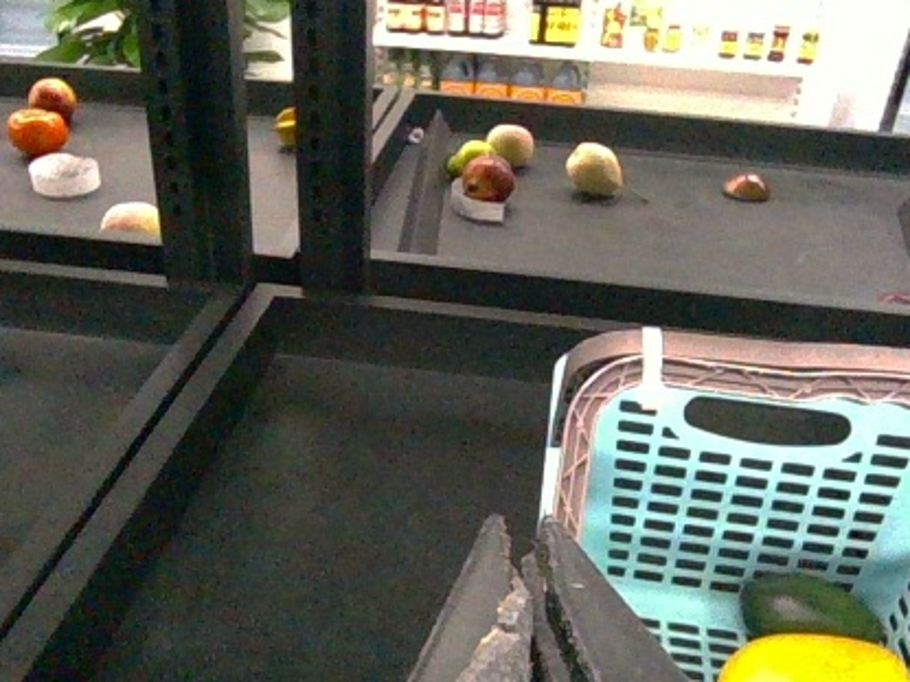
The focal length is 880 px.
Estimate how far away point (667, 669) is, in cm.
7.5
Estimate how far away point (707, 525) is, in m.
0.598
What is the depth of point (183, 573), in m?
0.653
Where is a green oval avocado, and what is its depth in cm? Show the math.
Pixel: (777, 601)
Opposite edges: (741, 604), (868, 611)
Size in pixels = √((868 − 741)² + (611 − 604)²) = 127 px
Real size ≈ 8.0 cm
Depth = focal length × real size / size in pixels = 880 × 8.0 / 127 = 55.4 cm
